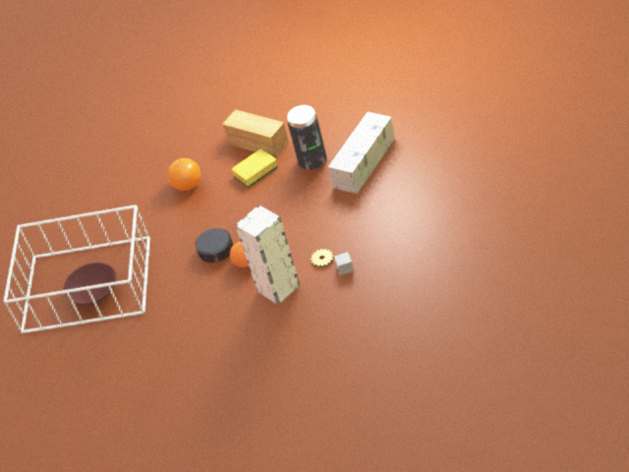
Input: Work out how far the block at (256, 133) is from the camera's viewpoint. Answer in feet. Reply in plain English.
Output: It's 9.6 feet away.
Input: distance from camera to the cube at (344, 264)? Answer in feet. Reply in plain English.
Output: I'd estimate 8.6 feet.
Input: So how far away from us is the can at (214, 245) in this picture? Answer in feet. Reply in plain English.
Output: 8.9 feet from the camera.
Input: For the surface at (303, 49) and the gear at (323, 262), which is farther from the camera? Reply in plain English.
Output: The surface at (303, 49), I'd say.
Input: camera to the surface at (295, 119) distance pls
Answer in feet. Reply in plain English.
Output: Estimated at 9.2 feet.
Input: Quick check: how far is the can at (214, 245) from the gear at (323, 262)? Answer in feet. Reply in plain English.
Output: ~0.9 feet
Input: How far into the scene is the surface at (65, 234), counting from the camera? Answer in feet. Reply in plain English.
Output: I'd estimate 9.2 feet.
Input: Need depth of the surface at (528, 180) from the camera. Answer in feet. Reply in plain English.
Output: I'd estimate 8.9 feet.
